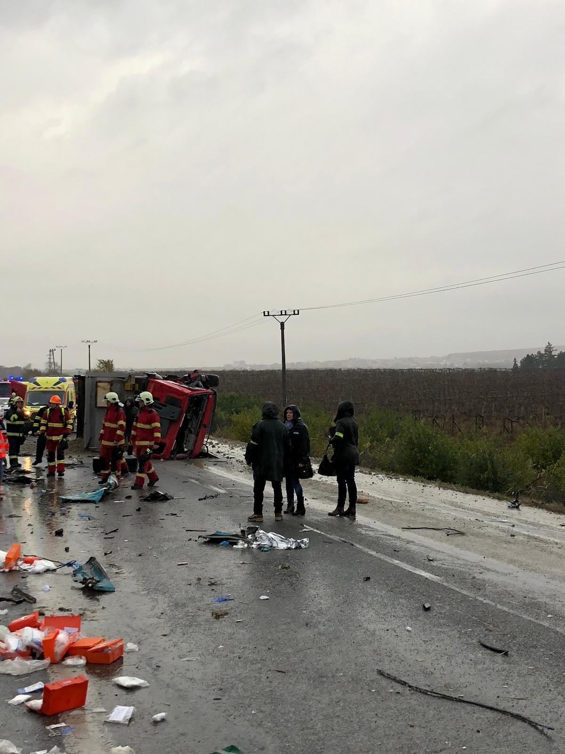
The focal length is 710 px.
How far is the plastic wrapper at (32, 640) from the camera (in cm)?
527.3
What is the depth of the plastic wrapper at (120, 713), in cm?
419.5
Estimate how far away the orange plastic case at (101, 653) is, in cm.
503.9
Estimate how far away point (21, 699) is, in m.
4.449
